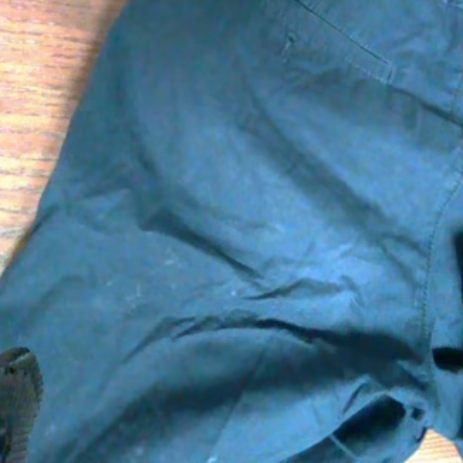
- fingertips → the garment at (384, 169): 22.4 centimeters
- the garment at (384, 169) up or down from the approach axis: down
